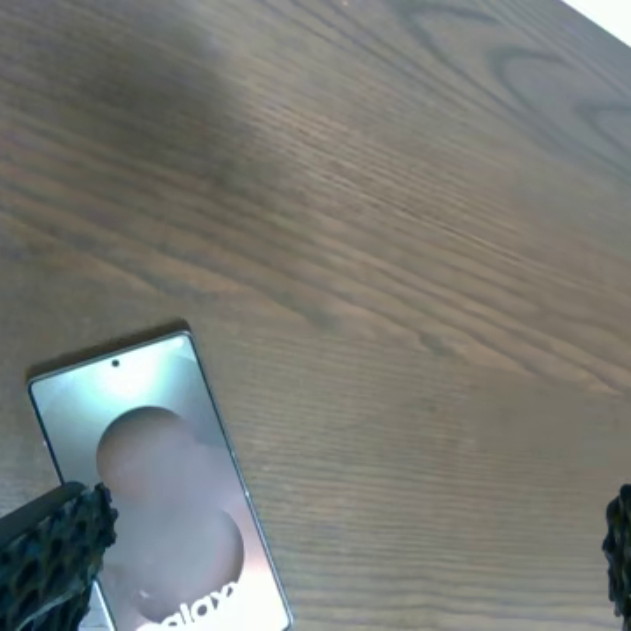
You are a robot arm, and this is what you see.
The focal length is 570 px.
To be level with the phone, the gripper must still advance 6 inches.
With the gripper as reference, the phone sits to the left.
